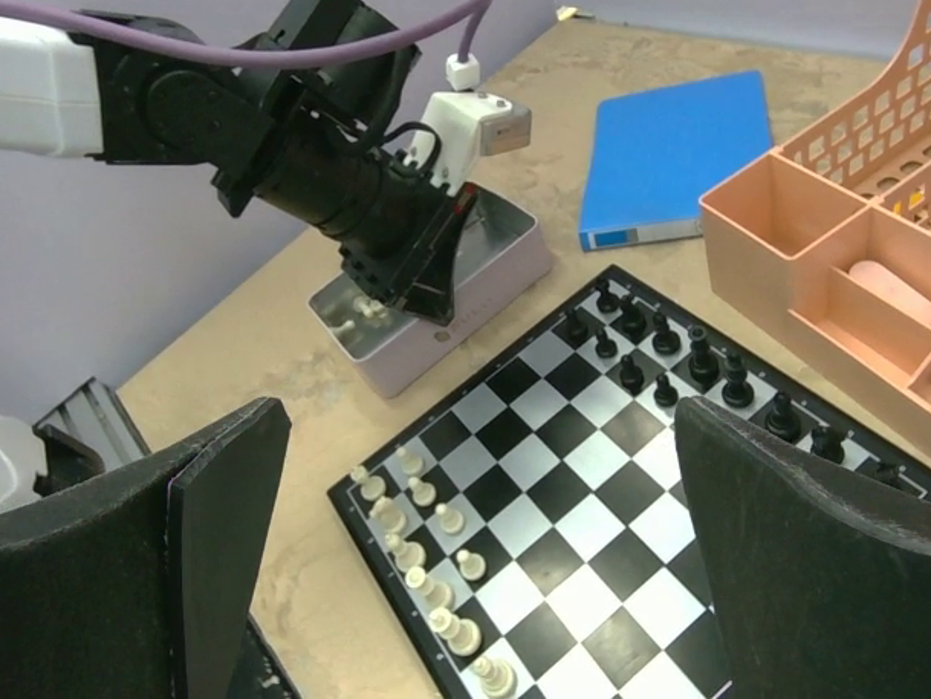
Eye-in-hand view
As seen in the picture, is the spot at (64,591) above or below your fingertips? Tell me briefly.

The spot at (64,591) appears below the fingertips in the picture.

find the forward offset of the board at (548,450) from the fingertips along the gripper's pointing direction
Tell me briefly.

5.5 inches forward.

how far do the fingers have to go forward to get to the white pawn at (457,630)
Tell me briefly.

The white pawn at (457,630) is 0.8 inches ahead.

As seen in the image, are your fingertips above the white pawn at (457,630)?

Yes.

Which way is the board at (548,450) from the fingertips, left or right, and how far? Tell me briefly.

For the board at (548,450): 1.7 inches to the right.

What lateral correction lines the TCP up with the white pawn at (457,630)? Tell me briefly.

0.5 inches to the left, approximately.

